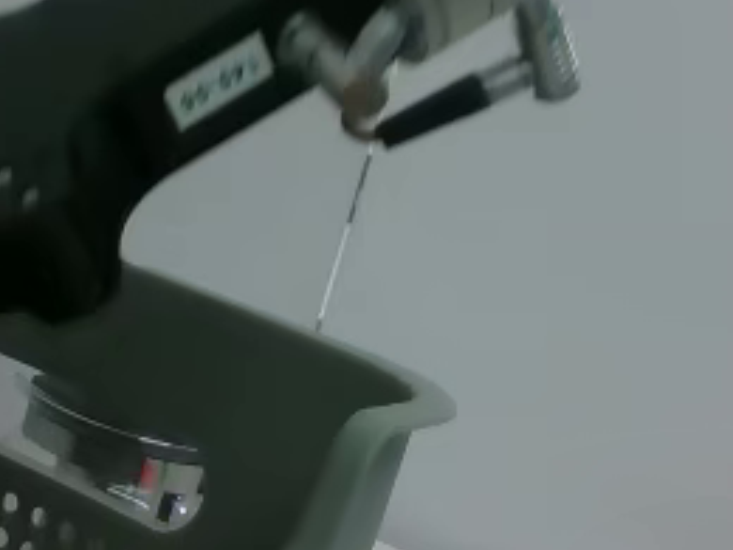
How far is the point at (334,370) from where the picture was taken, in cm? -> 41.8 cm
How far is the point at (618,46) from where the picture was taken, in cm? -> 96.4 cm
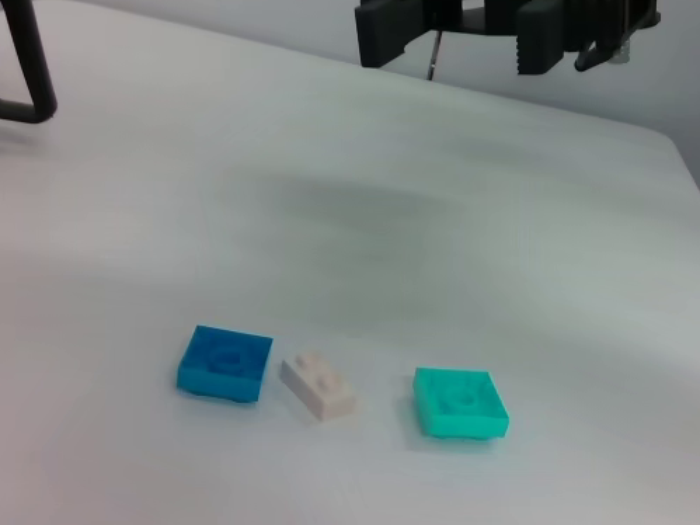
How far is the blue block at (223,361) from where the picture was taken, in cm? -> 33.2 cm
How far is the point at (146,324) from where the picture was taken, in cm? -> 36.2 cm
